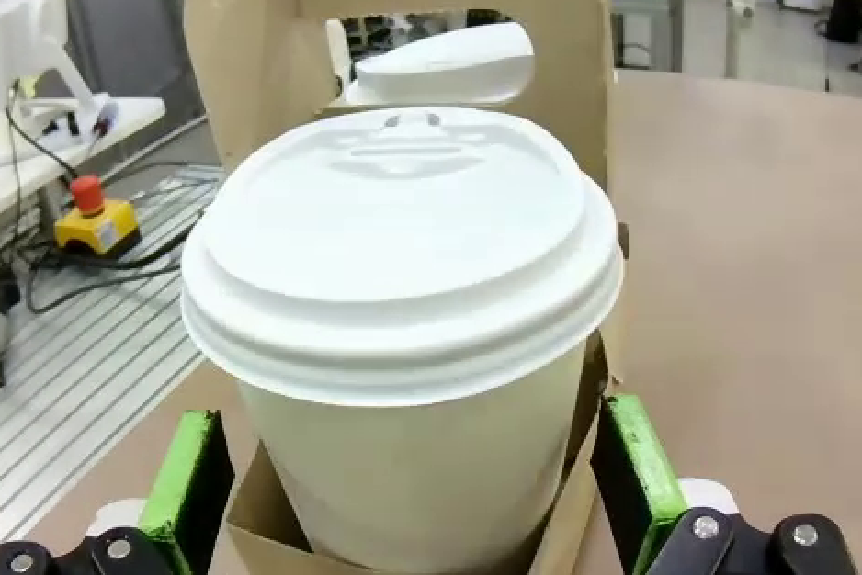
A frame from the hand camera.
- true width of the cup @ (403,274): 0.08 m
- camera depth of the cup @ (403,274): 0.10 m
